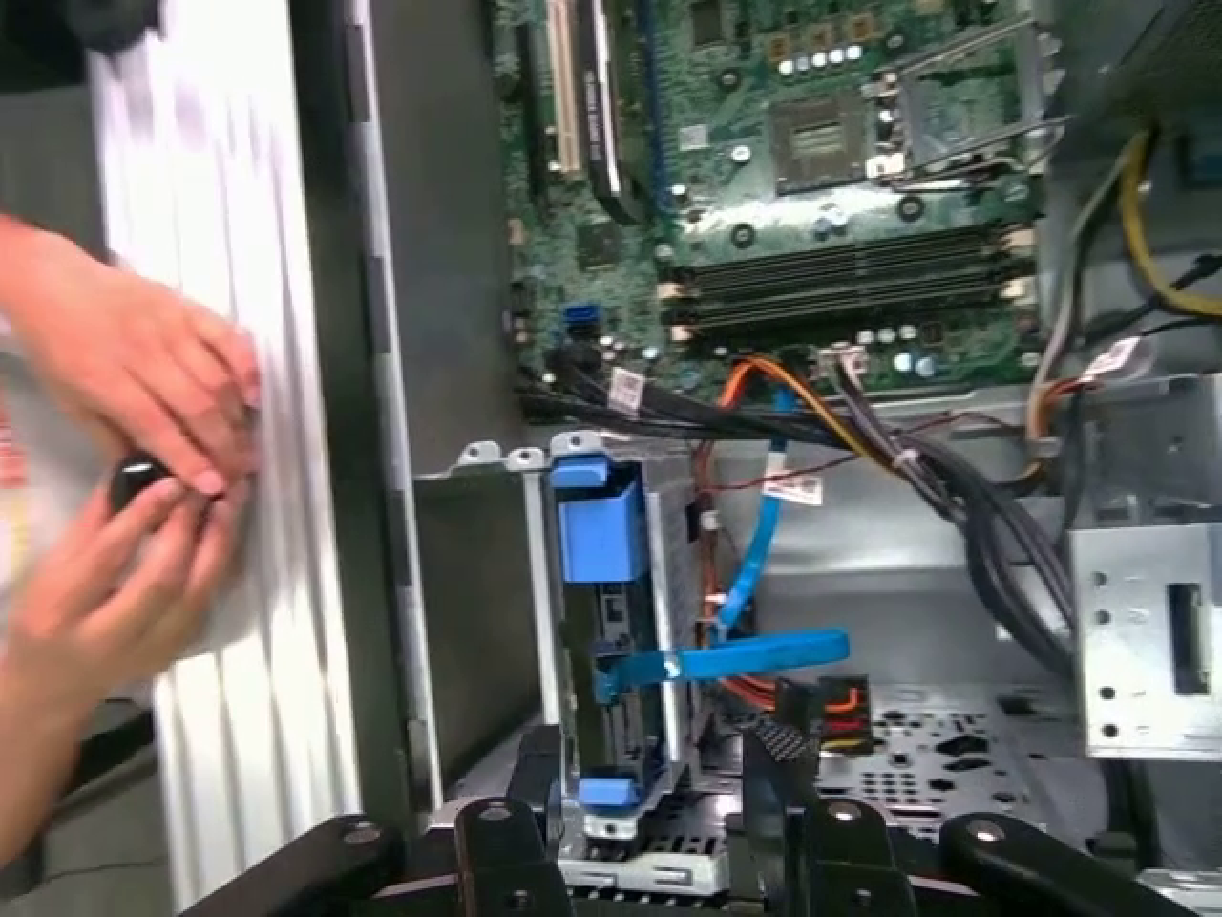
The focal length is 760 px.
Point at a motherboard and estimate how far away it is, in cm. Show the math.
Pixel: (791, 180)
Endpoints: (508, 198), (1039, 198)
Span in the image = 1039 - 508 = 531 px
Actual span ≈ 24.9 cm
Distance from the camera = focal length × actual span / span in the image = 760 × 24.9 / 531 = 35.6 cm
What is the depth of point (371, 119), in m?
0.246
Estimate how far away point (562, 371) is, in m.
0.332
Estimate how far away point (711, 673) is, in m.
0.200
